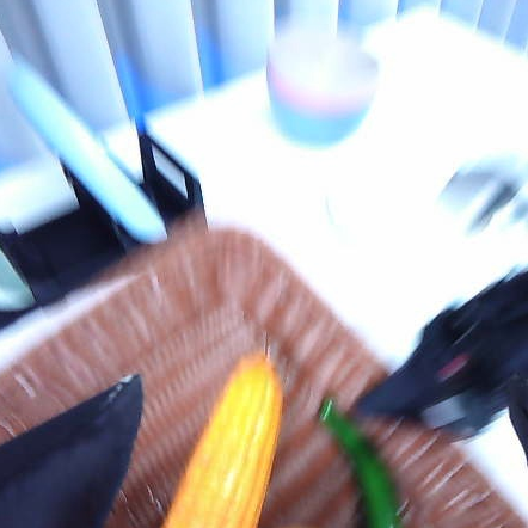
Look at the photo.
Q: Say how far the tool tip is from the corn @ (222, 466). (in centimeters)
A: roughly 18.4 cm
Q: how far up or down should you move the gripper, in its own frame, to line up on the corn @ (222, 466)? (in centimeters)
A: Down: 12.3 cm.
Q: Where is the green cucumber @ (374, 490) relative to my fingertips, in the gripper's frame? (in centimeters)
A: Right: 3.0 cm, down: 17.6 cm and forward: 16.5 cm.
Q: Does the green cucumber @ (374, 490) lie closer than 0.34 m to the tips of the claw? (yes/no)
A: Yes.
